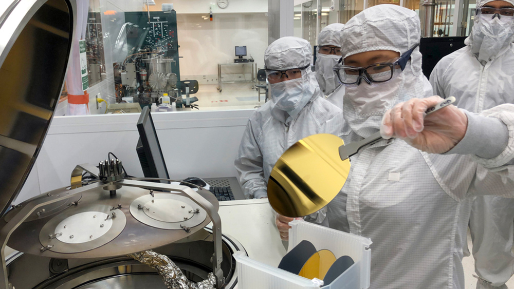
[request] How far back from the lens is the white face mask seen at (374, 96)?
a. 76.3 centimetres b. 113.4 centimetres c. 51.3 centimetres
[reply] b.
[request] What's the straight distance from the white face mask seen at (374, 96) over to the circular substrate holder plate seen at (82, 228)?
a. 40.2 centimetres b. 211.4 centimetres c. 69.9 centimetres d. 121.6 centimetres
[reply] c.
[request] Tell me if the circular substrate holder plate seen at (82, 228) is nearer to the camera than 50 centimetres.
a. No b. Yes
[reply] a.
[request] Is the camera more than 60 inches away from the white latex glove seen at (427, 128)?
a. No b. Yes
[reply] a.
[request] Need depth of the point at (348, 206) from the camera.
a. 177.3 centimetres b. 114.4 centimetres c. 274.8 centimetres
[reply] b.
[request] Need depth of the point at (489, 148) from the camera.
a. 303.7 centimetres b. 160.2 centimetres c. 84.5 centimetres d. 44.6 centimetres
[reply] c.
